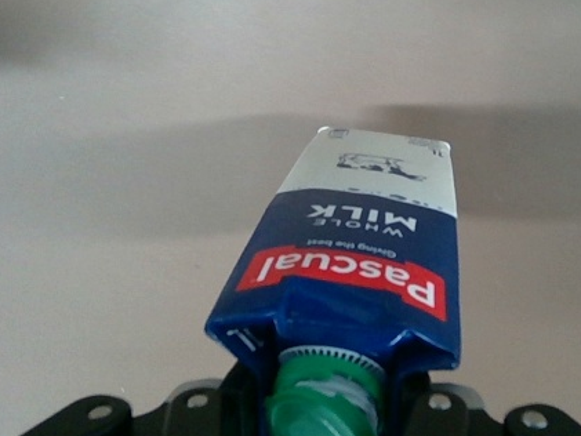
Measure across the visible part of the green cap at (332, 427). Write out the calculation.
True span ≈ 2.4 cm
Opposite edges: (270, 429), (374, 426)
Span in the image = √((374 - 270)² + (429 - 426)²) = 104 px
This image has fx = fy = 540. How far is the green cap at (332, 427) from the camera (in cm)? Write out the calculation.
Distance = focal length × true span / span in the image = 540 × 2.4 / 104 = 12.5 cm
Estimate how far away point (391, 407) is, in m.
0.127
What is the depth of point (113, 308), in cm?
44.7
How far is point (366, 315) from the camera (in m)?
0.126
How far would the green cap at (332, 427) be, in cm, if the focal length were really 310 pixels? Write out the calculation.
Distance = focal length × true span / span in the image = 310 × 2.4 / 104 = 7.2 cm
